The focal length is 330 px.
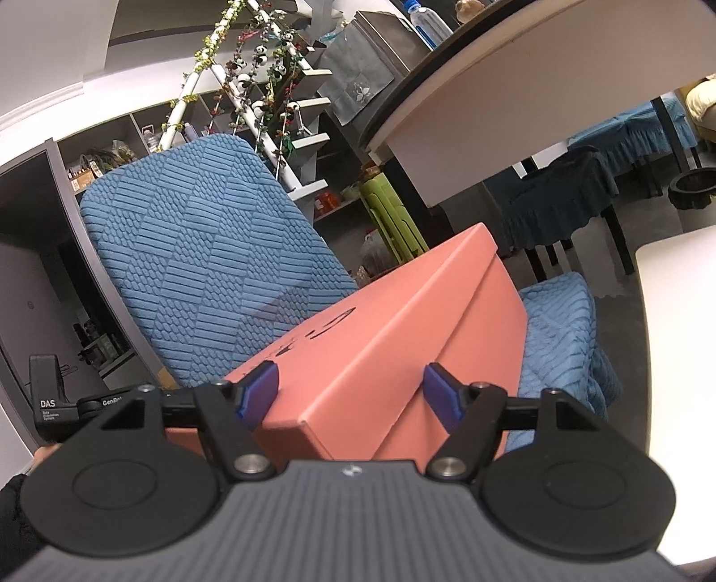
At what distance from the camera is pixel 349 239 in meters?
2.650

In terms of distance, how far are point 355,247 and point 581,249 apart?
1.720 m

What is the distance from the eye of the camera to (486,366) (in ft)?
0.673

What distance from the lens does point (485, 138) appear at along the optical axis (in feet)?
1.495

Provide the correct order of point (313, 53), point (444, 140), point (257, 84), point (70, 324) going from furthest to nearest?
point (70, 324) > point (313, 53) > point (257, 84) > point (444, 140)

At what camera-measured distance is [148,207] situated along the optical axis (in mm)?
449

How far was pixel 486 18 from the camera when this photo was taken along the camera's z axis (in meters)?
0.271

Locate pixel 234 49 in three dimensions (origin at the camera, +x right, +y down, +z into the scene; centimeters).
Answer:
(-97.6, -202.6, 215.9)

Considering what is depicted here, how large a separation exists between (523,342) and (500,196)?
37.39 inches

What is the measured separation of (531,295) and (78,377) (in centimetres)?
265.7

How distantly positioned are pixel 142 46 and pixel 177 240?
8.221 feet

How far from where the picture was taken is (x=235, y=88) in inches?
49.88

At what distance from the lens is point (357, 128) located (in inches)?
77.61

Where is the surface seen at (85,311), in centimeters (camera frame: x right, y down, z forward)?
(-230.0, 19.0, 222.9)

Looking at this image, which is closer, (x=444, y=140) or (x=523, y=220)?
(x=444, y=140)

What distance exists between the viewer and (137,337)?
1.371m

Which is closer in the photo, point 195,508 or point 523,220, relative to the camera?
point 195,508
